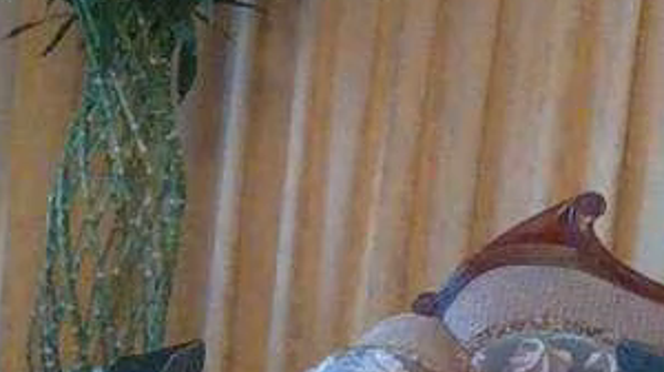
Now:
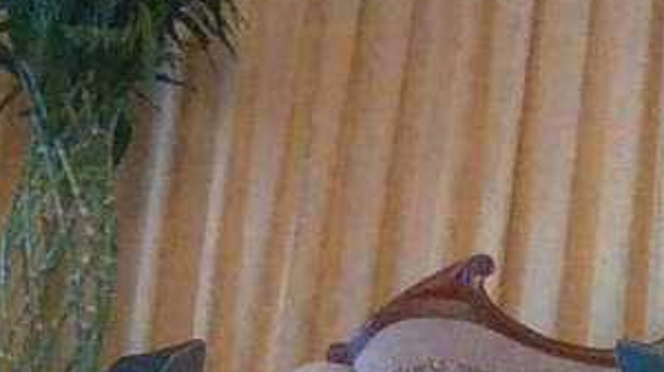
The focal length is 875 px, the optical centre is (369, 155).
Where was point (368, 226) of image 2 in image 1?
[463, 162]
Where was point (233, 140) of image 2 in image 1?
[313, 69]
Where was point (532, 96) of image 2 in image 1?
[650, 10]
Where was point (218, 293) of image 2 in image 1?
[300, 235]
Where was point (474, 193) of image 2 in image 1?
[583, 123]
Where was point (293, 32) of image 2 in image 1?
out of view
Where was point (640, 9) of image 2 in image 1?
out of view
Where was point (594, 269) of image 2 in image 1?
out of view
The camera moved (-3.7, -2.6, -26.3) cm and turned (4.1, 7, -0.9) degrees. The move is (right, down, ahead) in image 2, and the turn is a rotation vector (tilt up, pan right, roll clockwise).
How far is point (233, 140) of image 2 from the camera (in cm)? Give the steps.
Match in image 1: (313, 69)
Lens distortion: small
Without the rotation = (313, 69) rotated by (-4.1, -7, 0.9) degrees = (206, 129)
Shift in x = 206 - 233 = -27 px
Pixels from centre = 206 - 369 = -163 px
Depth = (focal length * move right - pixels from centre * move ahead) / shift = (875 * (-3.7) - (-163) * (-26.3)) / (-27) = (-3237.5 - 4286.9) / (-27) = -7524.4 / (-27) = 278.7 cm
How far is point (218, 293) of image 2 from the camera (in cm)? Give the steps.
Match in image 1: (300, 235)
Lens distortion: small
Without the rotation = (300, 235) rotated by (-4.1, -7, 0.9) degrees = (188, 299)
Shift in x = 188 - 218 = -30 px
Pixels from centre = 188 - 369 = -181 px
Depth = (focal length * move right - pixels from centre * move ahead) / shift = (875 * (-3.7) - (-181) * (-26.3)) / (-30) = (-3237.5 - 4760.3) / (-30) = -7997.8 / (-30) = 266.6 cm
